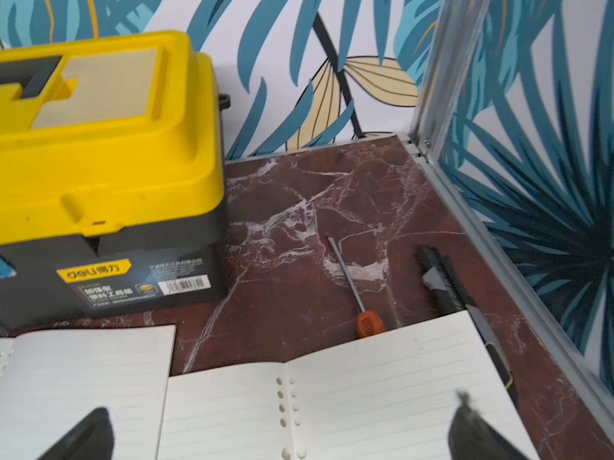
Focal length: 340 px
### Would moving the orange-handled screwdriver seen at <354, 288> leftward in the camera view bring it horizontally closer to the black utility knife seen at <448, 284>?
No

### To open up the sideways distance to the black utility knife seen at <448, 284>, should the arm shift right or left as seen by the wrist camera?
Left

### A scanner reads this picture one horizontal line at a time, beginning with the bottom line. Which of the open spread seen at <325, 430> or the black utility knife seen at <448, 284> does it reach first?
The open spread

